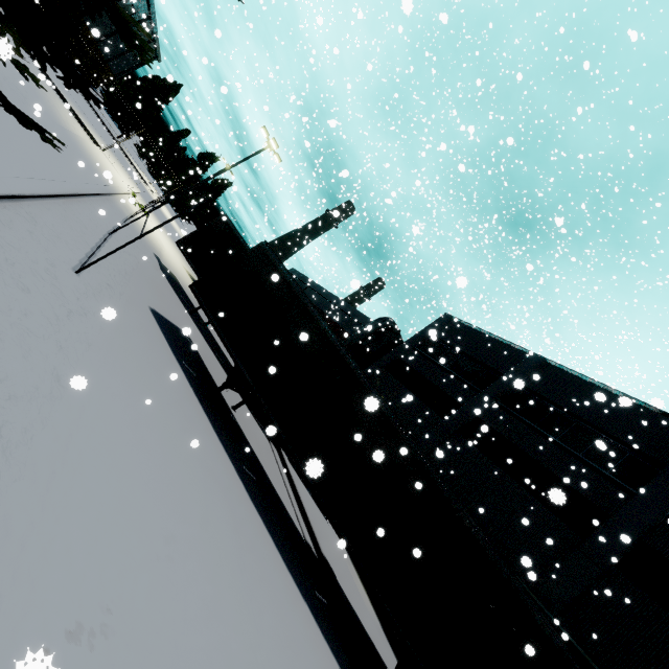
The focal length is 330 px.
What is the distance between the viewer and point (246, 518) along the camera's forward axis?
23.9 feet

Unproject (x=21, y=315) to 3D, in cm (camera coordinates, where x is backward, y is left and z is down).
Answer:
(-438, 409, -25)

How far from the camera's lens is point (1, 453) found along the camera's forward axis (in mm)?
3008

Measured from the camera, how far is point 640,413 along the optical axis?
51.3ft

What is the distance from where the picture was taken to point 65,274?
6.26 meters

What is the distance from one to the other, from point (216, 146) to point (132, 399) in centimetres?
1423

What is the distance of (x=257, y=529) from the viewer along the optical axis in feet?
24.7

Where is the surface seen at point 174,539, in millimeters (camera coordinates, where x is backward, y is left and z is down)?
(-4621, 2217, 2838)

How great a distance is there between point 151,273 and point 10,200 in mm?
7592

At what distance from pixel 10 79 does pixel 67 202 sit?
22.7ft

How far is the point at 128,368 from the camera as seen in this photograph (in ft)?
21.4

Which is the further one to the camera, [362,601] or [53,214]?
[362,601]

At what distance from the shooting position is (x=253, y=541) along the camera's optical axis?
273 inches

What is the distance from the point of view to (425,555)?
769 cm

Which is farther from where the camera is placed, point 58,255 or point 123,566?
point 58,255

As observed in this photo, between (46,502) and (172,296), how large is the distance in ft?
41.8

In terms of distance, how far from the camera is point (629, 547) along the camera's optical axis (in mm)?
12156

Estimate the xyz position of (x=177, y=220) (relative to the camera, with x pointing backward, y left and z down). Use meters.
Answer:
(-56.47, 26.56, -19.32)

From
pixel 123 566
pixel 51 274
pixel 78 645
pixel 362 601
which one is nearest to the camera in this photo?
pixel 78 645

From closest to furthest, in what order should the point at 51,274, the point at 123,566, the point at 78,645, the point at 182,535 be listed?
the point at 78,645
the point at 123,566
the point at 182,535
the point at 51,274

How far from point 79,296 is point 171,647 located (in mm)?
5729

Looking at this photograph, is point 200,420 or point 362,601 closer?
point 200,420

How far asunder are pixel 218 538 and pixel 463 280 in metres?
5.79
